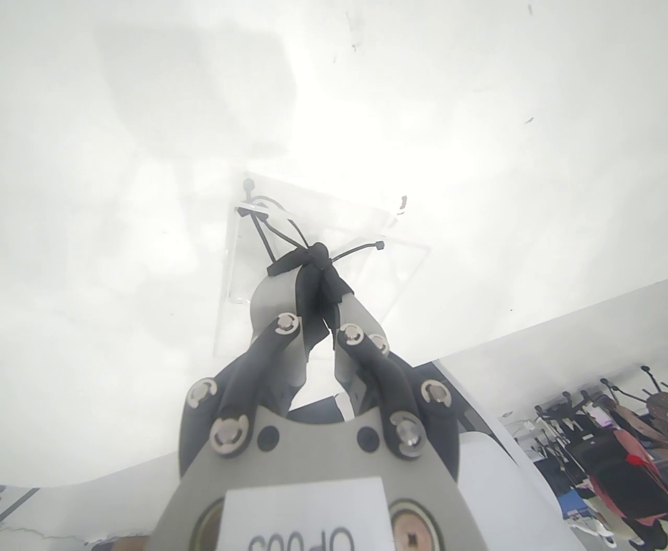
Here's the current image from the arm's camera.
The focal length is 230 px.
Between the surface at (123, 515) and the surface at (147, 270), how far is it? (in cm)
Around 377.7 centimeters, point to point.
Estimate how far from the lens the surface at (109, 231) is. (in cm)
Looks like 12.4 centimeters.
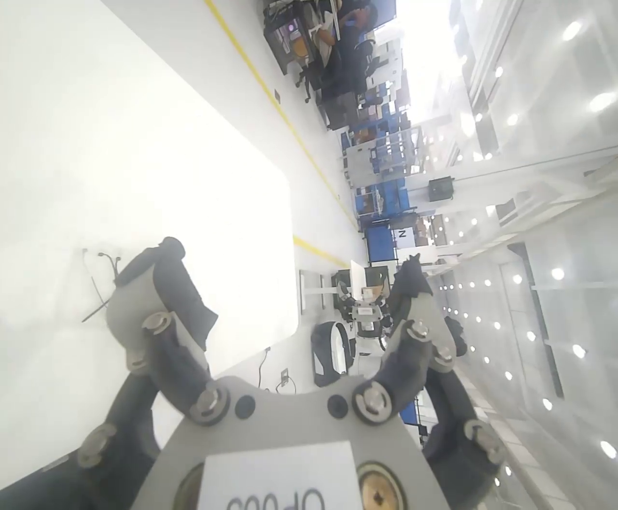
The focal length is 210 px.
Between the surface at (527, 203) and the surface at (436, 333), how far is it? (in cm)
Around 691.2 centimeters, point to point.
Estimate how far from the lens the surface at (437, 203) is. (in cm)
Looks like 556.3 centimeters.
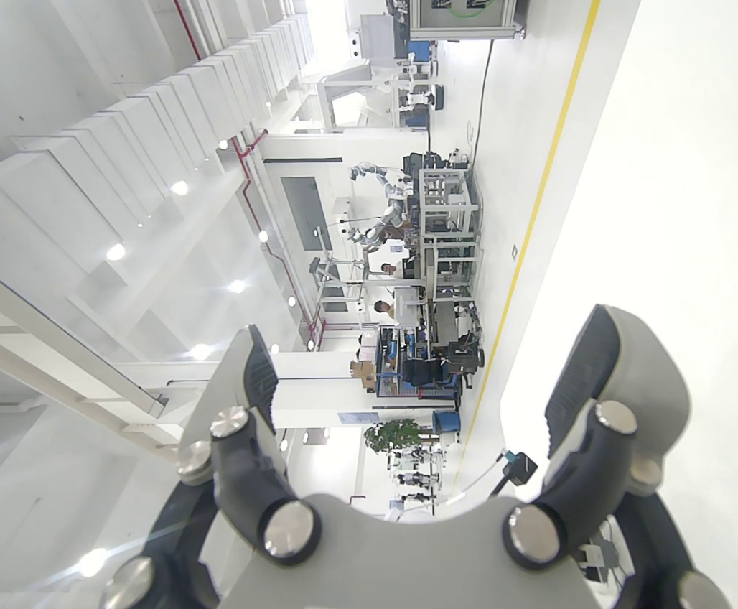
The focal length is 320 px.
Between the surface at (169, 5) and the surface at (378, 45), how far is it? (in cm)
Around 303.0 centimeters, point to point.
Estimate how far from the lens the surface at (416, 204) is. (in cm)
Looks like 443.6 centimeters.
